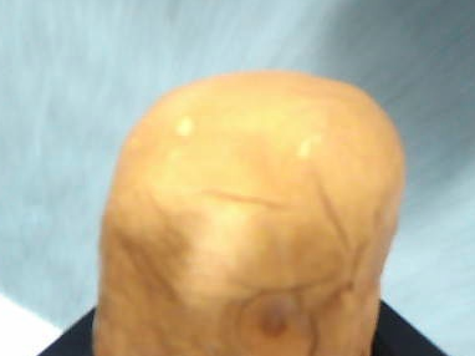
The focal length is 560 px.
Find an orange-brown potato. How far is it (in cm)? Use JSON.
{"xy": [250, 222], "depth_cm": 6.9}
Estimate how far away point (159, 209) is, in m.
0.073
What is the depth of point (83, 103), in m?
0.213
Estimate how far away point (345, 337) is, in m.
0.076
